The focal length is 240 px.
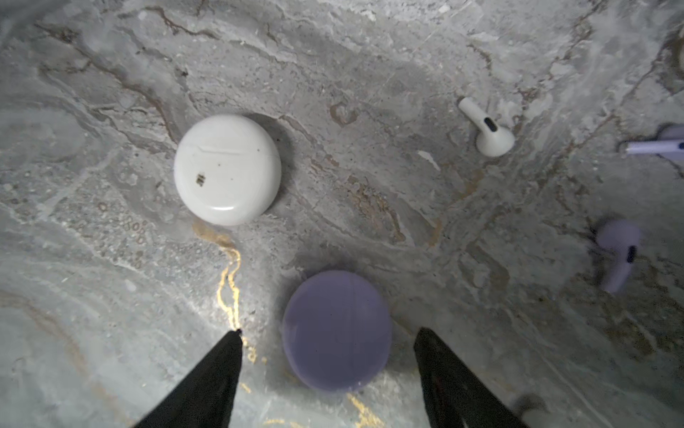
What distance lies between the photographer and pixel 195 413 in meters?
0.06

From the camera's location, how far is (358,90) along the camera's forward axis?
0.13m

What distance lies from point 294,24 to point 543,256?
0.17 metres

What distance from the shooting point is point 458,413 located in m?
0.07

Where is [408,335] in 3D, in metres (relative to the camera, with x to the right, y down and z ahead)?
(0.040, 0.060, 0.120)

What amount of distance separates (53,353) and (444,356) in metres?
0.19

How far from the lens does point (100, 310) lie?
12.4cm

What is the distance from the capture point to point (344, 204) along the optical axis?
125 millimetres

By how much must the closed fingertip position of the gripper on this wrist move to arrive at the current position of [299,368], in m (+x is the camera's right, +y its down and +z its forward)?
(-0.012, 0.014, 0.008)

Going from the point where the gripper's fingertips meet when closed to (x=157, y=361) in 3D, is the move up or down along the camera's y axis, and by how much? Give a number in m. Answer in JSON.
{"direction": "down", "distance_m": 0.023}

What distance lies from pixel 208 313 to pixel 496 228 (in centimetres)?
15.4

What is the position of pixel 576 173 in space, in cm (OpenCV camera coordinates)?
(12.8, -1.7, 12.3)

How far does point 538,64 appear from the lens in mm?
128

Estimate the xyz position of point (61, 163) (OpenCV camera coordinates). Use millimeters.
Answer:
(-146, -22, 129)

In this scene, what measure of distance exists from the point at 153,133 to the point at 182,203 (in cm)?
4.0

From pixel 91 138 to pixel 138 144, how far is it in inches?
1.06

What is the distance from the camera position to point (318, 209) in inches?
4.92

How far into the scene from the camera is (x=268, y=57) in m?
0.13

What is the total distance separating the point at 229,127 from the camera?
108 mm

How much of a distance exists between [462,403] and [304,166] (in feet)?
0.35

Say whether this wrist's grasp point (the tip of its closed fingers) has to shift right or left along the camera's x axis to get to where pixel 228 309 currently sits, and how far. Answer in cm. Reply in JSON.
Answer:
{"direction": "left", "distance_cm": 5.1}

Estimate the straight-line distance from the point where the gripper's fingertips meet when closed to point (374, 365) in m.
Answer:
0.03
